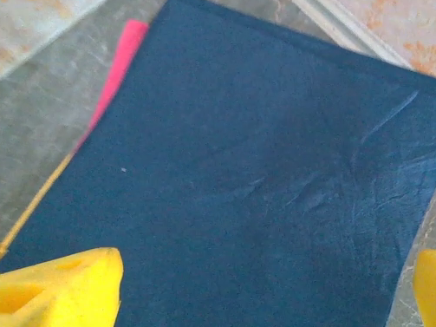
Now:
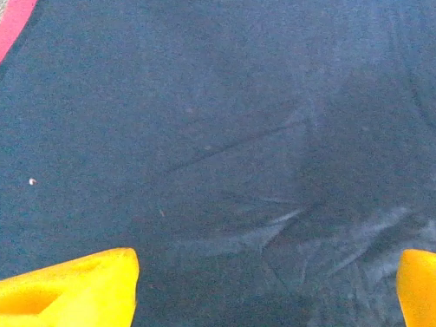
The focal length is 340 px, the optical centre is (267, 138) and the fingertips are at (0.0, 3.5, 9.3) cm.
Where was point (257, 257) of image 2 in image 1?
[242, 202]
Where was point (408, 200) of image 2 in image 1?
[319, 168]
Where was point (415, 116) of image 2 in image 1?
[322, 125]
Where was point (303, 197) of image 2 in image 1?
[265, 170]
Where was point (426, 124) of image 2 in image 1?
[328, 129]
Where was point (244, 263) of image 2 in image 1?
[235, 206]
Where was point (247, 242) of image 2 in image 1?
[236, 195]
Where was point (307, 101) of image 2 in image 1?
[266, 120]
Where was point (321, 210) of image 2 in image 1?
[275, 176]
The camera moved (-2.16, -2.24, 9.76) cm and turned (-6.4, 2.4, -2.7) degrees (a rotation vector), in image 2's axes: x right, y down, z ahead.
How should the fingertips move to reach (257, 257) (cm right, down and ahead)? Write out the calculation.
Same point in image 1: (242, 202)
Lens distortion: small
With the camera's turn undone = (242, 202) rotated by (6.4, -2.4, 2.7) degrees = (226, 162)
Shift in y = 162 - 257 = -95 px
Pixels from centre = 162 - 138 = 24 px
Depth = (focal length * move down - pixels from centre * move ahead) / shift = (340 * (-2.24) - 24 * 9.76) / (-95) = (-761.6 - 234.24) / (-95) = -995.84 / (-95) = 10.5 cm
Right of the camera = (x - centre x) * depth / focal length = (257 - 267) * 10.5 / 340 = -0.3 cm
Down from the camera = (y - centre y) * depth / focal length = (257 - 138) * 10.5 / 340 = 3.7 cm
Offset = (right, down, depth) - fingertips = (-0.3, 3.7, 10.5) - (0.0, 3.5, 9.3) = (-0.3, 0.2, 1.2) cm
Between the fingers? maybe
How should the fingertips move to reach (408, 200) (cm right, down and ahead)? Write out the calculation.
Same point in image 1: (319, 168)
Lens distortion: small
With the camera's turn undone = (319, 168) rotated by (6.4, -2.4, 2.7) degrees = (304, 132)
Shift in x = 304 - 408 = -104 px
Pixels from centre = 304 - 267 = 37 px
Depth = (focal length * move right - pixels from centre * move ahead) / shift = (340 * (-2.16) - 37 * 9.76) / (-104) = (-734.4 - 361.12) / (-104) = -1095.52 / (-104) = 10.5 cm
Right of the camera = (x - centre x) * depth / focal length = (408 - 267) * 10.5 / 340 = 4.4 cm
Down from the camera = (y - centre y) * depth / focal length = (200 - 138) * 10.5 / 340 = 1.9 cm
Offset = (right, down, depth) - fingertips = (4.4, 1.9, 10.5) - (0.0, 3.5, 9.3) = (4.4, -1.6, 1.2) cm
Between the fingers? no
